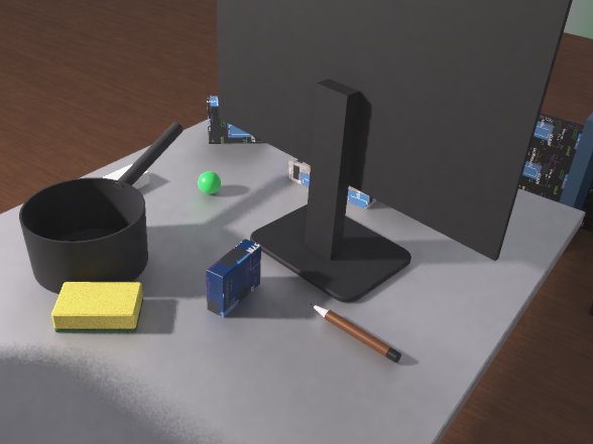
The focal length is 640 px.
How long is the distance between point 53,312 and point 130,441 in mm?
214

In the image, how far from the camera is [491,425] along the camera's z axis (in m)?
1.763

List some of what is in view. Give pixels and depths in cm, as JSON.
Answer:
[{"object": "box", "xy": [233, 277], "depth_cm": 86.5}, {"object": "sponge", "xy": [98, 307], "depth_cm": 83.8}, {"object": "pot", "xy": [91, 219], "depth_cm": 102.0}, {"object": "ball", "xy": [209, 182], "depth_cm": 111.7}]

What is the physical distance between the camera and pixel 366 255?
1.000 meters

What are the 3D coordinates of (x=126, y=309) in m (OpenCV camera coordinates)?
(-0.220, 0.114, 0.837)

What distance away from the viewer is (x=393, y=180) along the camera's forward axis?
86.6 cm

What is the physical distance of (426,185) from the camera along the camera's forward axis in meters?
0.830

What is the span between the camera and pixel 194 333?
85.2 cm

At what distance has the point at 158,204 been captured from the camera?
43.51 inches

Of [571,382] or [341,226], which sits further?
[571,382]

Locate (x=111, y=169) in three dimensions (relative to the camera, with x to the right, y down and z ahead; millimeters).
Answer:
(-343, -97, 1195)

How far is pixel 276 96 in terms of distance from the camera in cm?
96.9

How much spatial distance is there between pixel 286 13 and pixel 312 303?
16.07 inches

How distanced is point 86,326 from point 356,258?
405 millimetres

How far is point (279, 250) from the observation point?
999 millimetres

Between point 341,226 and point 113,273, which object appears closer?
point 113,273

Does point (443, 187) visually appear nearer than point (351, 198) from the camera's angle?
Yes

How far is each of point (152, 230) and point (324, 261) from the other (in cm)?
28.5
